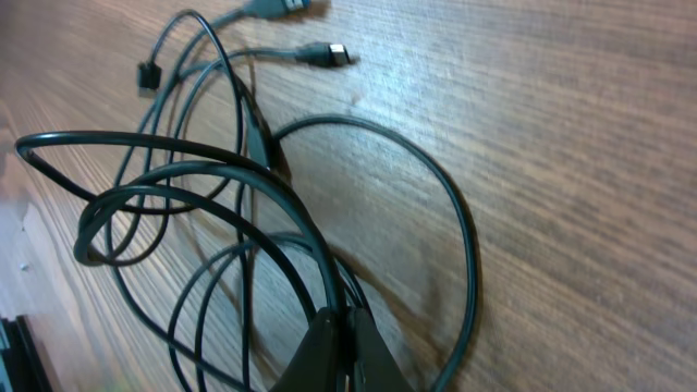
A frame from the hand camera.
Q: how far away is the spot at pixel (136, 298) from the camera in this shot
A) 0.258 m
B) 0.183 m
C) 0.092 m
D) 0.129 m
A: A
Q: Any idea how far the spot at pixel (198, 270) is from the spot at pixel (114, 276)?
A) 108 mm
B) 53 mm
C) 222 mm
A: A
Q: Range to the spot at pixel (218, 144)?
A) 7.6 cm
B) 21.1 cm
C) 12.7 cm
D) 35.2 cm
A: B
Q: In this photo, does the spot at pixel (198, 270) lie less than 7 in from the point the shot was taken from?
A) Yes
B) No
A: B
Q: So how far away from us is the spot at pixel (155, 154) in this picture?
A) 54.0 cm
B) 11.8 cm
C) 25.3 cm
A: C
